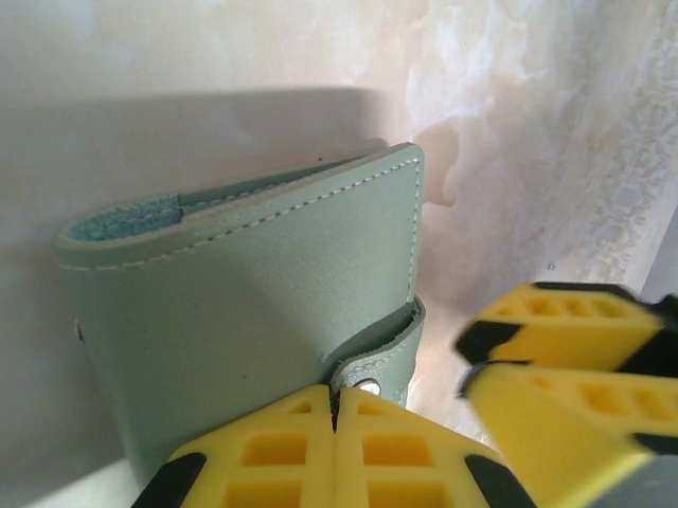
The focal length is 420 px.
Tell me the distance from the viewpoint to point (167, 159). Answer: ~7.0 cm
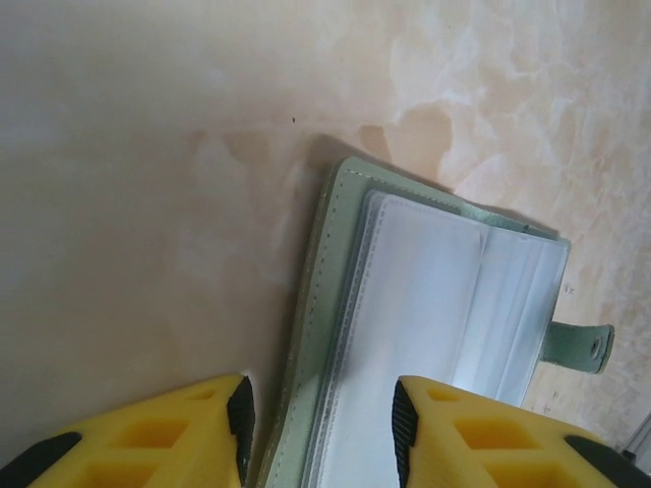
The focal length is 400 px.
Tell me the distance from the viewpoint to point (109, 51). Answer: ~6.3 cm
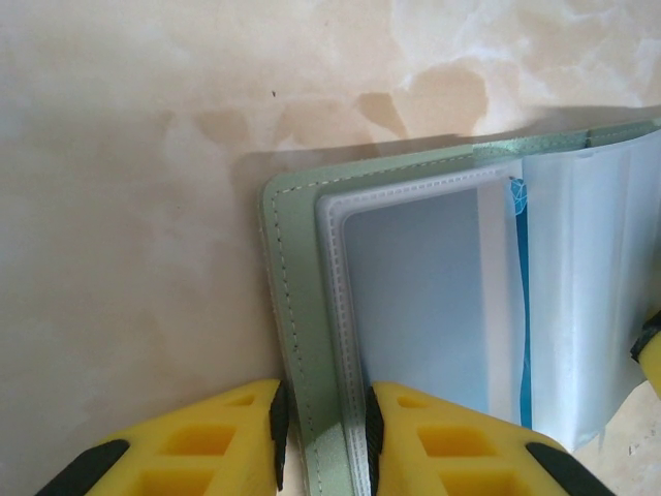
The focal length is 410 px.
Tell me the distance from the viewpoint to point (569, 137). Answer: ~12.3 cm
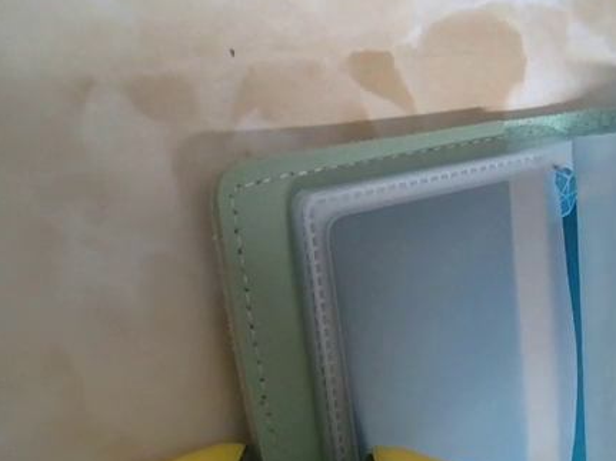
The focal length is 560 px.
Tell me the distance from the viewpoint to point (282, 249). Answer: ~8.7 cm
